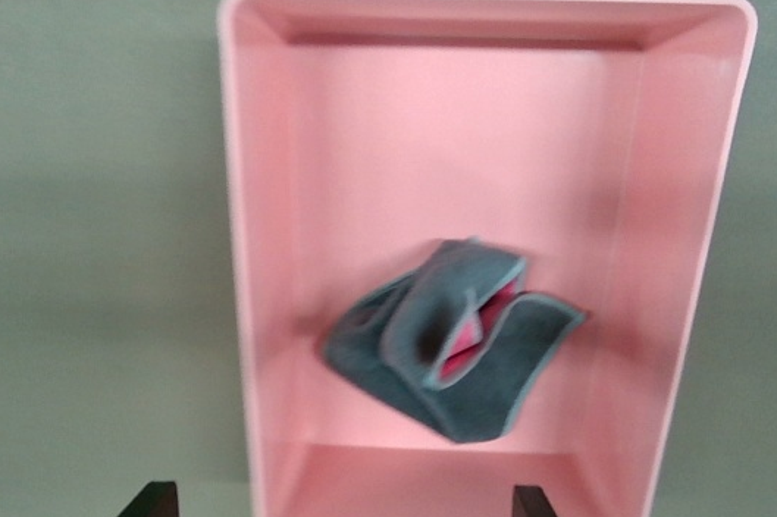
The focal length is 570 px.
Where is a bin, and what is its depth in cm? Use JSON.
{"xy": [246, 306], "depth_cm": 30.7}
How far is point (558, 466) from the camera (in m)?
0.43
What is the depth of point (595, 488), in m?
0.40
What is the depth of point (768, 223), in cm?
37.9
